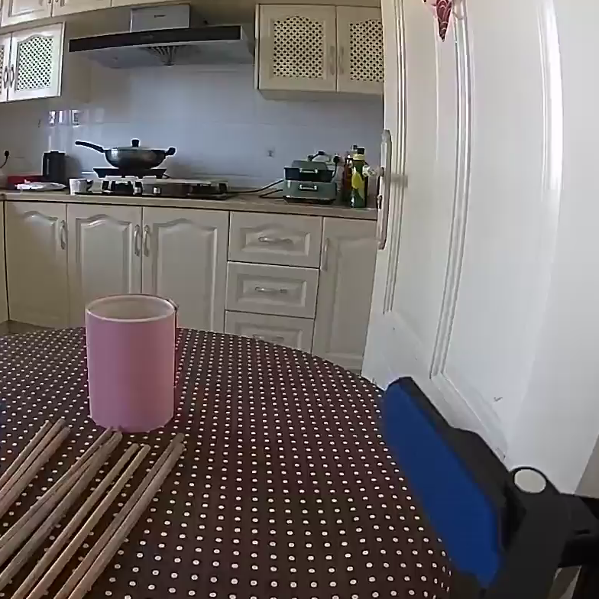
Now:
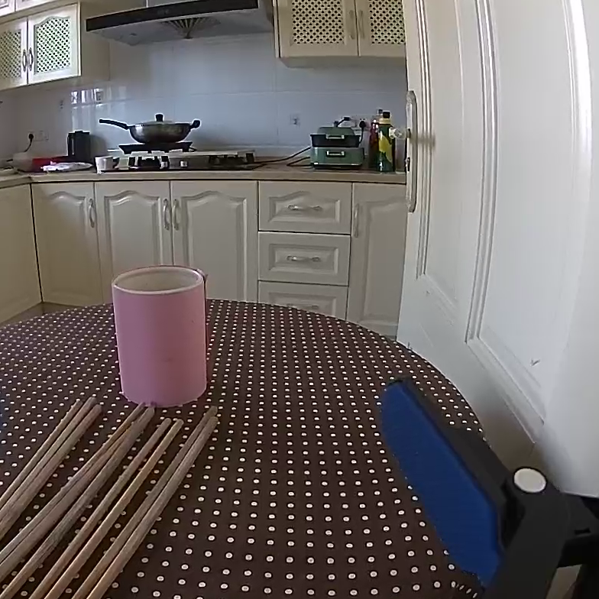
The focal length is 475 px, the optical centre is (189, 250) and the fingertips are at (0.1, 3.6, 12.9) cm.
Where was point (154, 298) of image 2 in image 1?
[127, 325]
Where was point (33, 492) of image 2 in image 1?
[3, 510]
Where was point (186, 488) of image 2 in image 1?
[153, 511]
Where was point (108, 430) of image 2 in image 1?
[76, 453]
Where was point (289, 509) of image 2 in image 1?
[254, 535]
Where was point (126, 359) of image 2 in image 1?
[96, 383]
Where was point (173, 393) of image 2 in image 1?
[141, 418]
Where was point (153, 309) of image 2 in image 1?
[125, 336]
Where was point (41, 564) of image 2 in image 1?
[11, 580]
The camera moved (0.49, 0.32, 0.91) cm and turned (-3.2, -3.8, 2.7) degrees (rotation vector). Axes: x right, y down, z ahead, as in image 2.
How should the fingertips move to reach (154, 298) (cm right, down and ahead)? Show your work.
In image 1: (127, 325)
Lens distortion: small
Without the rotation = (127, 325) rotated by (3.2, 3.8, -2.7) degrees = (162, 300)
Parallax in x = 162 - 154 = 8 px, too small to triangulate
Estimated depth ~ 35.8 cm
Right of the camera = (x - centre x) * depth / focal length = (154 - 189) * 35.8 / 475 = -2.6 cm
Down from the camera = (y - centre y) * depth / focal length = (298 - 250) * 35.8 / 475 = 3.6 cm
Offset = (right, down, depth) - fingertips = (-2.6, 3.6, 35.8) - (0.1, 3.6, 12.9) = (-2.7, 0.0, 22.9) cm
Between the fingers? no
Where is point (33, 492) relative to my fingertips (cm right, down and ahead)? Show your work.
In image 1: (3, 510)
Lens distortion: too large to triangulate
Estimated depth ~ 27.2 cm
Right of the camera ~ -10.3 cm
Down from the camera ~ 16.0 cm
Offset = (right, down, depth) - fingertips = (-10.3, 16.0, 27.2) - (0.1, 3.6, 12.9) = (-10.4, 12.4, 14.3) cm
Between the fingers? no
